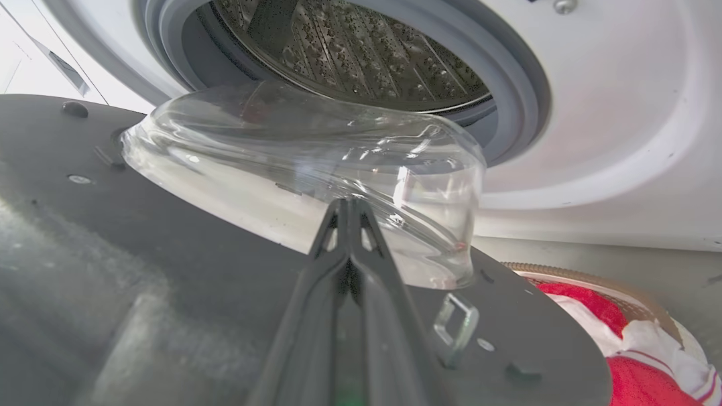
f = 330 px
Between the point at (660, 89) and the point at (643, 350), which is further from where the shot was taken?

point at (643, 350)

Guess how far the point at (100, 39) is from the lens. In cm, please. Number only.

26.0

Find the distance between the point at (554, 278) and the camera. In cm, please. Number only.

43.7

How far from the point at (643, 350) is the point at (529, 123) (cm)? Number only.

23.3

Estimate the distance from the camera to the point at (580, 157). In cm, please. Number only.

27.0

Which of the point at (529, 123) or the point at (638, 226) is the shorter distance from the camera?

point at (529, 123)

